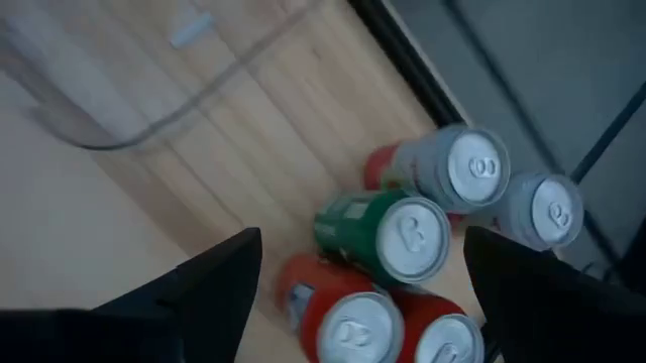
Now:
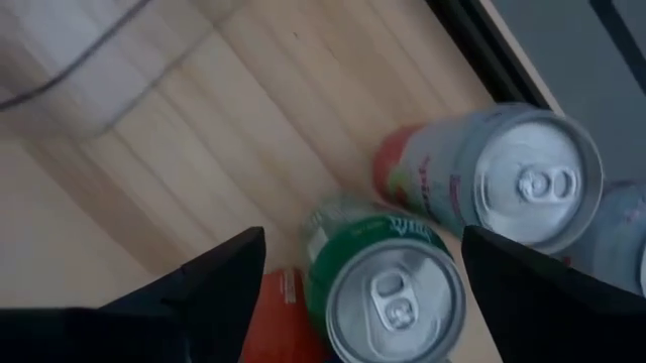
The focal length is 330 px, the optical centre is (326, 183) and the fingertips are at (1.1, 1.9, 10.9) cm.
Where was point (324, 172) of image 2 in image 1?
[328, 178]
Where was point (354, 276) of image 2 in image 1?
[391, 219]
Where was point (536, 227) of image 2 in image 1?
[481, 191]
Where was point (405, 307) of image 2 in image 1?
[419, 237]
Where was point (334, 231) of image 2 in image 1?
[371, 199]
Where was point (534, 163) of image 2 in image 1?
[476, 156]
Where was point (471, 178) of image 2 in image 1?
[446, 165]
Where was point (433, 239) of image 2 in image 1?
[428, 201]
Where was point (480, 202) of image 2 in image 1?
[452, 178]
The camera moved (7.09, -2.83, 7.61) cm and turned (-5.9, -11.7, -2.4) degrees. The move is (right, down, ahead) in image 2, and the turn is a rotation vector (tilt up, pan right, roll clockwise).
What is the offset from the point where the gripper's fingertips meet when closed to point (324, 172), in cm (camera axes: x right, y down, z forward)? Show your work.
Match in image 1: (328, 178)
Lens distortion: small
With the camera's turn undone = (328, 178) rotated by (5.9, 11.7, 2.4) degrees = (398, 145)
Disparity in x = 398 - 324 = 74 px
Pixels from centre = 398 - 326 = 72 px
Depth = (focal length * move right - pixels from centre * move ahead) / disparity = (330 * 7.09 - 72 * 7.61) / 74 = (2339.7 - 547.92) / 74 = 1791.78 / 74 = 24.2 cm
Right of the camera = (x - centre x) * depth / focal length = (324 - 326) * 24.2 / 330 = -0.1 cm
Down from the camera = (y - centre y) * depth / focal length = (172 - 183) * 24.2 / 330 = -0.8 cm
From the fingertips = (right, down, depth) - fingertips = (-0.1, -0.8, 24.2) - (1.1, 1.9, 10.9) = (-1.2, -2.7, 13.3) cm
Between the fingers? no
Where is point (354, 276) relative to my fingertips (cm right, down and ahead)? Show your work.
Match in image 1: (391, 219)
Lens distortion: small
With the camera's turn undone = (391, 219) rotated by (5.9, 11.7, 2.4) degrees = (463, 190)
Disparity in x = 463 - 354 = 109 px
Pixels from centre = 463 - 326 = 137 px
Depth = (focal length * move right - pixels from centre * move ahead) / disparity = (330 * 7.09 - 137 * 7.61) / 109 = (2339.7 - 1042.57) / 109 = 1297.13 / 109 = 11.9 cm
Right of the camera = (x - centre x) * depth / focal length = (354 - 326) * 11.9 / 330 = 1.0 cm
Down from the camera = (y - centre y) * depth / focal length = (276 - 183) * 11.9 / 330 = 3.4 cm
From the fingertips = (right, down, depth) - fingertips = (1.0, 3.4, 11.9) - (1.1, 1.9, 10.9) = (-0.1, 1.5, 1.0) cm
Between the fingers? maybe
